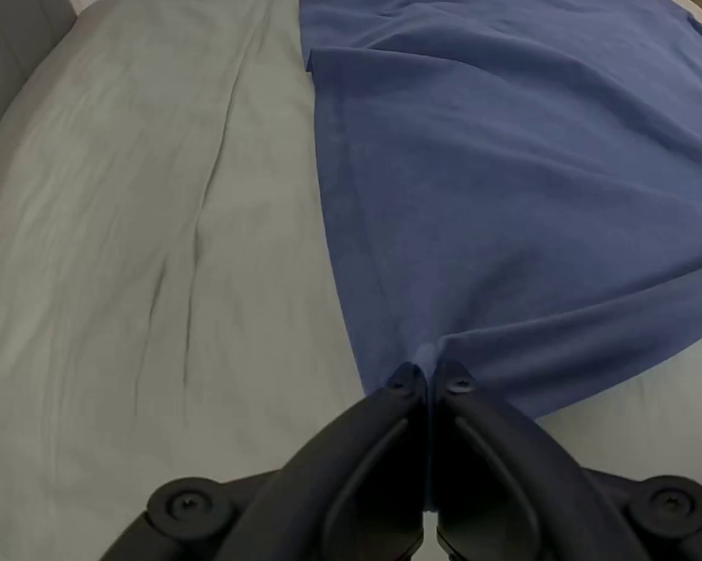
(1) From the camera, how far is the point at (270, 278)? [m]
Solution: I'd estimate 0.187 metres.
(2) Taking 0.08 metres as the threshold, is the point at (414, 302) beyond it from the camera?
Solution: yep
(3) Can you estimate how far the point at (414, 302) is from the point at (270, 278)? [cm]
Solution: Best guess: 7.8 centimetres.
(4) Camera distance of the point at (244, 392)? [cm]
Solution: About 16.6 centimetres.
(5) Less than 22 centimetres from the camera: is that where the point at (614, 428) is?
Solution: yep
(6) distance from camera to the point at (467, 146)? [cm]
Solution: Looks like 19.5 centimetres.
